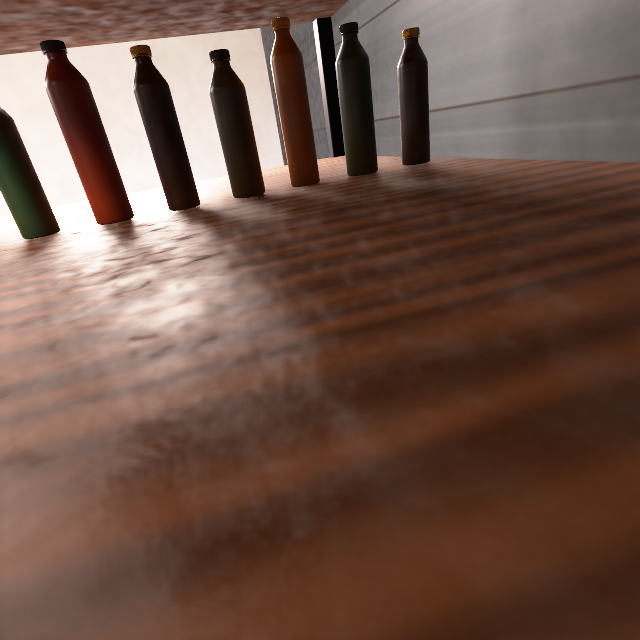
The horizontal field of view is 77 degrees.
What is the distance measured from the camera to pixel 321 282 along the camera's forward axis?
0.311 m

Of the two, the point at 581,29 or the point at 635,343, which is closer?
the point at 635,343

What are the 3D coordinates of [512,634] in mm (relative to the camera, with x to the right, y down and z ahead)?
(43, 70, 89)

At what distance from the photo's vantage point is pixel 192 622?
0.331ft

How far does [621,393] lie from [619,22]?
59.40 inches

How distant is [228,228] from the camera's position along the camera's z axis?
570 millimetres

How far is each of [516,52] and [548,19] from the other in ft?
0.516

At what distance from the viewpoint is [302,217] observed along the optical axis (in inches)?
22.14

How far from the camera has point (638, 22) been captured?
1.090 meters

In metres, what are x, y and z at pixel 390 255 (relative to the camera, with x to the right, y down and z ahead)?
(0.061, -0.056, 0.347)

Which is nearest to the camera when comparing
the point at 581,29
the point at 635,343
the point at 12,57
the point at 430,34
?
the point at 635,343

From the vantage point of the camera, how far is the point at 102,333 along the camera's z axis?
0.283 meters

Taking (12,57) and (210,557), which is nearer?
(210,557)

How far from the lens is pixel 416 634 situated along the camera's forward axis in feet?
0.300

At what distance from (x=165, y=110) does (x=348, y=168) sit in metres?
0.396

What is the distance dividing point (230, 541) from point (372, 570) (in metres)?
0.043

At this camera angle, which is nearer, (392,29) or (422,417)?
(422,417)

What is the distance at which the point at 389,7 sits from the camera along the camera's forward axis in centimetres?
220.4

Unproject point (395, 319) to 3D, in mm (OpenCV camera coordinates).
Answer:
(45, 0, 236)

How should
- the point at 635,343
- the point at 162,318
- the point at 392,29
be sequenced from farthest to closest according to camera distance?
the point at 392,29, the point at 162,318, the point at 635,343

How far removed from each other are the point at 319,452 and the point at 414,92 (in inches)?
36.60

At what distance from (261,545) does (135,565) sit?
3.8 centimetres

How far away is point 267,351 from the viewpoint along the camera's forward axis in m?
0.223
